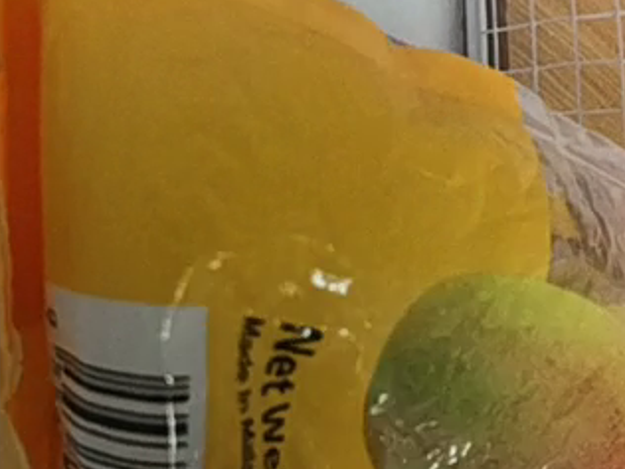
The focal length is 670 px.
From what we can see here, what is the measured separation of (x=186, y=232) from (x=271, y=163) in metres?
0.01

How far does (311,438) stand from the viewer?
6.8 cm

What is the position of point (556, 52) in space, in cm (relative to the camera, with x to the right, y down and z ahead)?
(8.1, -5.9, 20.7)

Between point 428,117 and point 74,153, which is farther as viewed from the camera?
point 428,117

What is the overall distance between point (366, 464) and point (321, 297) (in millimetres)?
22

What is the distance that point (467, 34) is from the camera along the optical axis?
190 mm

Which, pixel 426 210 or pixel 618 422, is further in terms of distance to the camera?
pixel 618 422

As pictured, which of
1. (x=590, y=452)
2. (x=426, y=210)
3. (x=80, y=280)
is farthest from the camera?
(x=590, y=452)

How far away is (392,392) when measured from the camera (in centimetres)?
7.7

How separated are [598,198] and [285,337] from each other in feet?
0.22

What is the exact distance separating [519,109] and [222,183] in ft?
0.20

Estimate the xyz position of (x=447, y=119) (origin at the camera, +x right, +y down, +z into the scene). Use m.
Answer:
(0.018, -0.015, 0.085)

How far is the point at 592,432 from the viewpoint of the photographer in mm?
101

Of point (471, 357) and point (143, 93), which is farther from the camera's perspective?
point (471, 357)

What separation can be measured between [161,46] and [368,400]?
4.4cm

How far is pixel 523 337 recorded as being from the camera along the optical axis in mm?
88

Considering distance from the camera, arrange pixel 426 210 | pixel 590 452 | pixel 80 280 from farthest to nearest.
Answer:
pixel 590 452 → pixel 426 210 → pixel 80 280

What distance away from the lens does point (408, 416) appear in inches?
3.07

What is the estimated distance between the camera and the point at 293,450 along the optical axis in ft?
0.22

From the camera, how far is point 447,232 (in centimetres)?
8.0

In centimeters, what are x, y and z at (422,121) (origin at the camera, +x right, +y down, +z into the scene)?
(1.3, -1.3, 8.0)

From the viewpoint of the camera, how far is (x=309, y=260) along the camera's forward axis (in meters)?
0.07
